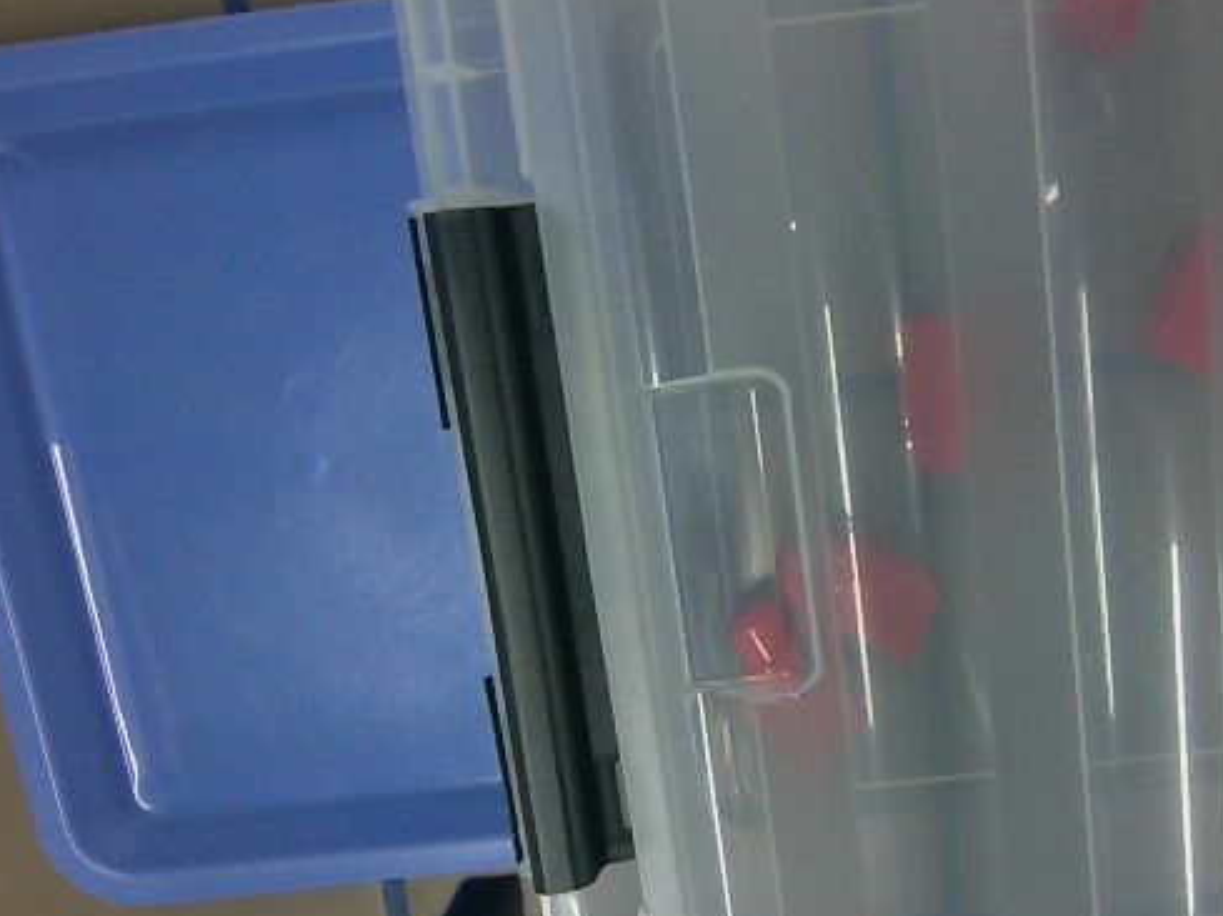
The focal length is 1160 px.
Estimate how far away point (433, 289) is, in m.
0.275
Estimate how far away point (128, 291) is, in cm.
43.7
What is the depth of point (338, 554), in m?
0.458
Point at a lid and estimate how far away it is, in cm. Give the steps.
Pixel: (228, 599)
Edge pixels: (148, 28), (269, 888)
Apparent size = √((269 − 148)² + (888 − 28)²) = 868 px
Actual size ≈ 32.8 cm
Distance from the camera = focal length × actual size ÷ apparent size = 1160 × 32.8 ÷ 868 = 43.8 cm
